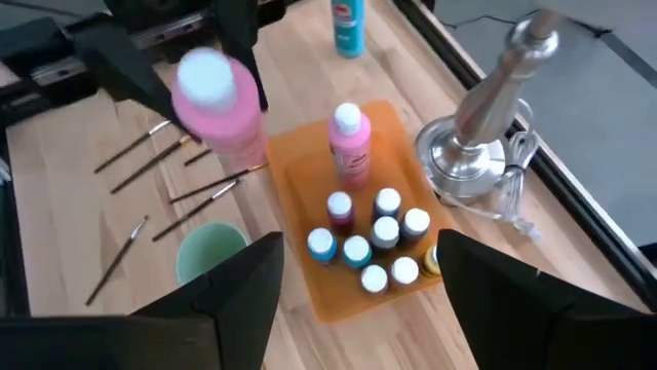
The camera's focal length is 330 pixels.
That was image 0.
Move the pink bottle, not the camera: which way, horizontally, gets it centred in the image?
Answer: right
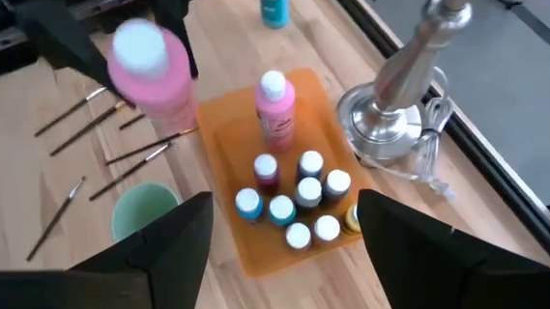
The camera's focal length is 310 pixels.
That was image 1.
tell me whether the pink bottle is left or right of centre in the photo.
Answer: left
